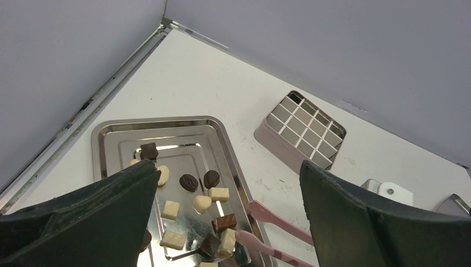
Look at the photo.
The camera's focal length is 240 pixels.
claw tip to the tray at (x=190, y=138) distance (centimetres) = 35.8
forward gap from the gripper tips along the approach axis to the chocolate at (x=189, y=182) (centimetres) = 12.5
